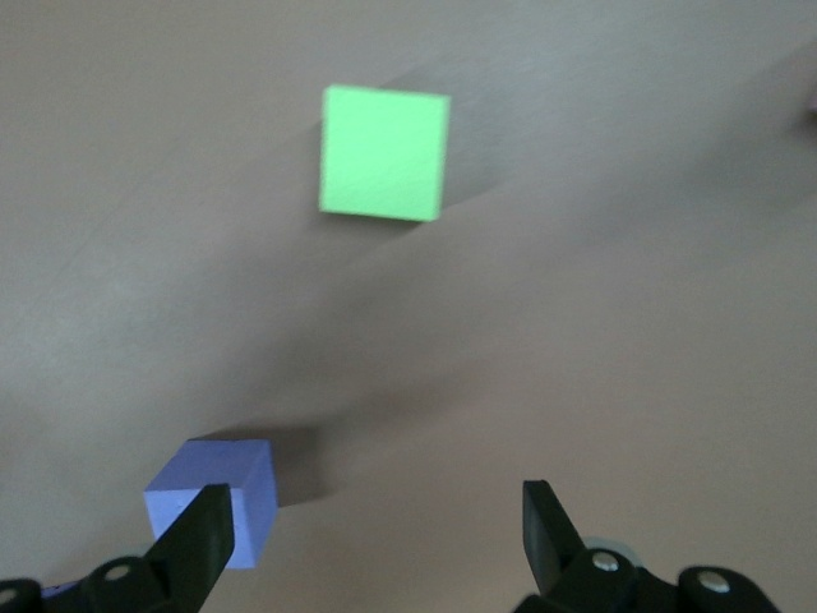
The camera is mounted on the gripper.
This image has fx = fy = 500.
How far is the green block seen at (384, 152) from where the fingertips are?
159 mm

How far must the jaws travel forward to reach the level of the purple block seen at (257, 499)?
149 mm

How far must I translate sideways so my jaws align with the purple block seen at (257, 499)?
left 88 mm

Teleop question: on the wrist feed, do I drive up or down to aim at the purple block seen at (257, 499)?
down

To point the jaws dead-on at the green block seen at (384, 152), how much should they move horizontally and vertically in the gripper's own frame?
left 2 mm, then up 127 mm

